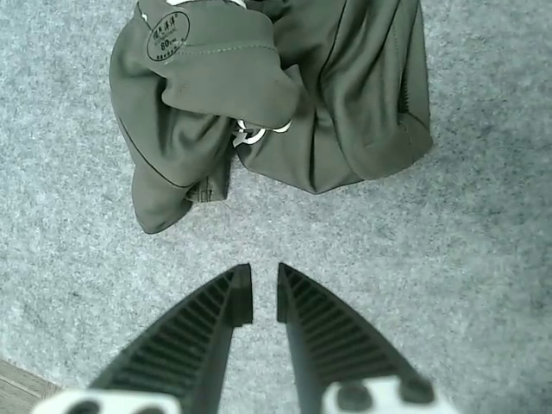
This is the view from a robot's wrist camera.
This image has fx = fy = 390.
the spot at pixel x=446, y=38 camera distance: 19.8 cm
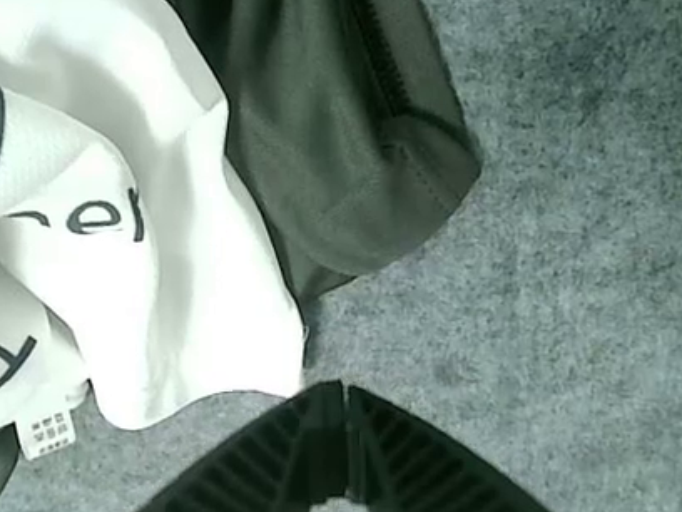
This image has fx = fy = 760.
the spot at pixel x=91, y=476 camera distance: 21.1 cm
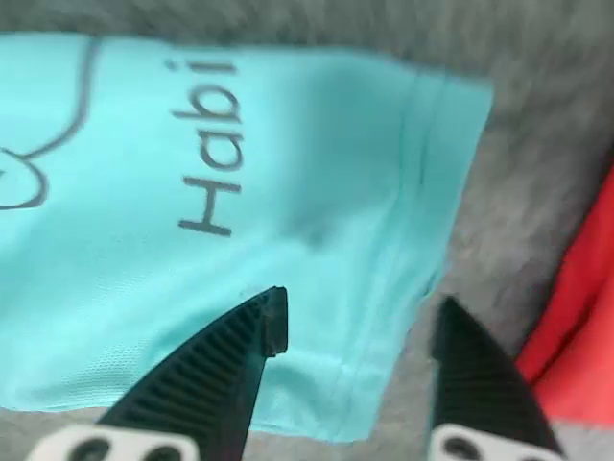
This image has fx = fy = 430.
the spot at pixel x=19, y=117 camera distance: 14.4 cm
